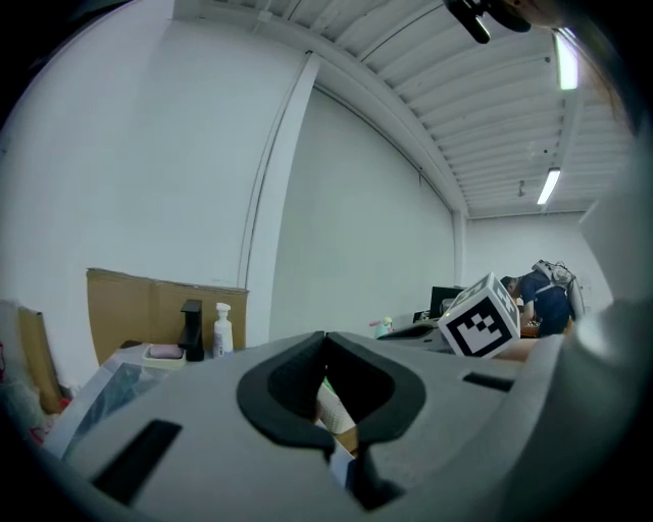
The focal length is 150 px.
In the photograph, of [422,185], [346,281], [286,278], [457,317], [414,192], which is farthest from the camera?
[422,185]

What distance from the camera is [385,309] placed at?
1305 millimetres

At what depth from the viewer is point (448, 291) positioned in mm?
998

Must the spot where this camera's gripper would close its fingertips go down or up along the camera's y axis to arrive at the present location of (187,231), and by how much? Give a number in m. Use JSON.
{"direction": "up", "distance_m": 0.143}

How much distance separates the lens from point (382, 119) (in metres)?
1.261

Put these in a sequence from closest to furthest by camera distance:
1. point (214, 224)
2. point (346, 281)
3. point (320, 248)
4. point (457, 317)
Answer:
1. point (457, 317)
2. point (214, 224)
3. point (320, 248)
4. point (346, 281)

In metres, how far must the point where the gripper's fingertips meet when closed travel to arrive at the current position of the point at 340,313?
0.954

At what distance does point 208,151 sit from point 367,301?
1.309m

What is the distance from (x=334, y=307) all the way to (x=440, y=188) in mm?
2984

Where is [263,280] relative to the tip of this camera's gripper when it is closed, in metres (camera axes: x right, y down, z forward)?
(-0.233, 0.028, 0.424)

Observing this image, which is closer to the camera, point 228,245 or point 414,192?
point 228,245

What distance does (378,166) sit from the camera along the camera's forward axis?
4.264ft

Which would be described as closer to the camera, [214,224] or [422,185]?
[214,224]

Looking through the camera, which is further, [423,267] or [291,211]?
[423,267]

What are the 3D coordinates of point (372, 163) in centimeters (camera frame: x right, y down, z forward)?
(44.0, -88.3, 126.0)

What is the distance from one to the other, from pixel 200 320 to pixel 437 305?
1.444 m

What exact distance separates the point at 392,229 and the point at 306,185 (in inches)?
36.28

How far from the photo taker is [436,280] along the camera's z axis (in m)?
2.124

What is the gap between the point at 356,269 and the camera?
1094mm

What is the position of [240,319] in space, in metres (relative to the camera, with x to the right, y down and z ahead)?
(-0.292, 0.211, 0.467)

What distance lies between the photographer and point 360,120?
1215 millimetres

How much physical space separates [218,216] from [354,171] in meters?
1.035

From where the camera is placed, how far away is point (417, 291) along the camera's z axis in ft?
5.602

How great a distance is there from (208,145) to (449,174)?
3.405 m

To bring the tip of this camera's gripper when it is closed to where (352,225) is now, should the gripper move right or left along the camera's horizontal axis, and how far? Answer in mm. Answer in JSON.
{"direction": "right", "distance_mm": 186}

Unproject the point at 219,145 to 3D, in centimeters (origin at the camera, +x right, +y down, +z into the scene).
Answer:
(-41.6, -44.8, 45.2)

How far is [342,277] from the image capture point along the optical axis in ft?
3.337
